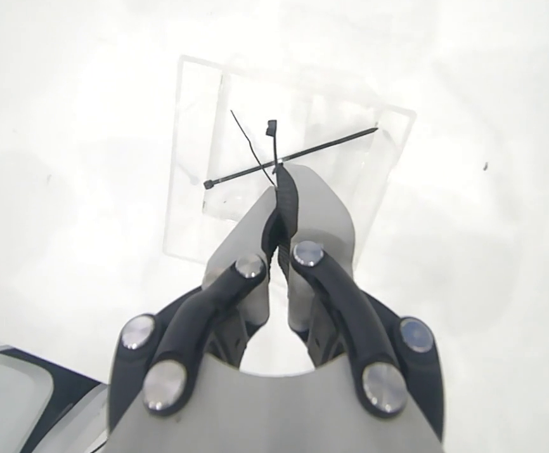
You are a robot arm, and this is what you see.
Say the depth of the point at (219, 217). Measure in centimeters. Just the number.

18.4

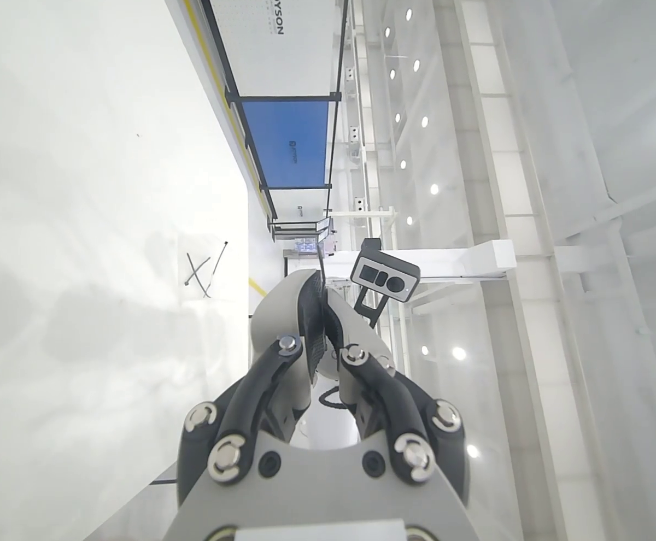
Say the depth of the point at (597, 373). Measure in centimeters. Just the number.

196.0

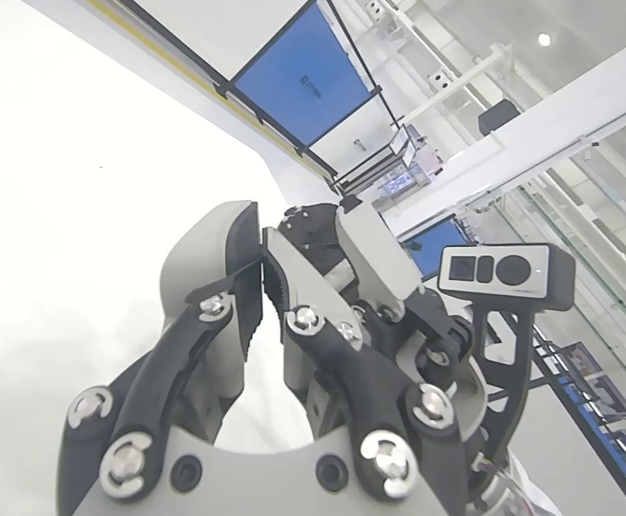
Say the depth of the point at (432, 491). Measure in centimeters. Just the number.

6.4

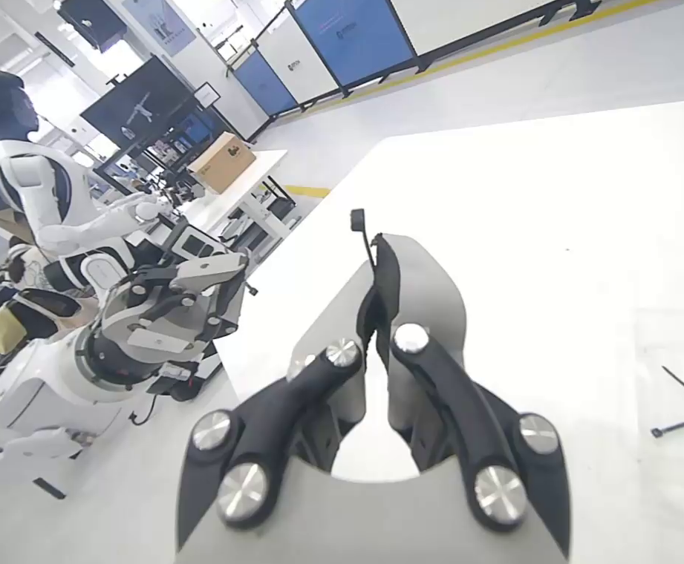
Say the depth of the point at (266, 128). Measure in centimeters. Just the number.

443.0

